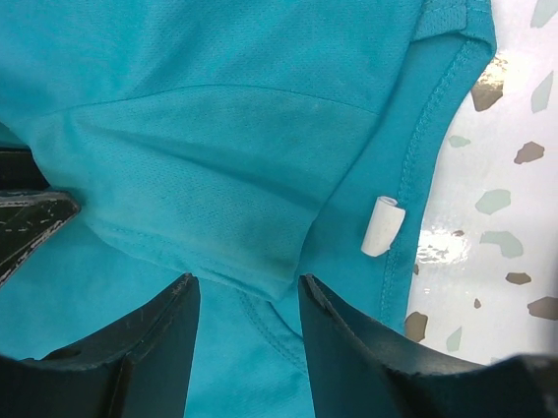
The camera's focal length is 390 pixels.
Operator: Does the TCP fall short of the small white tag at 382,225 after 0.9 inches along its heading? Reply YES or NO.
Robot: YES
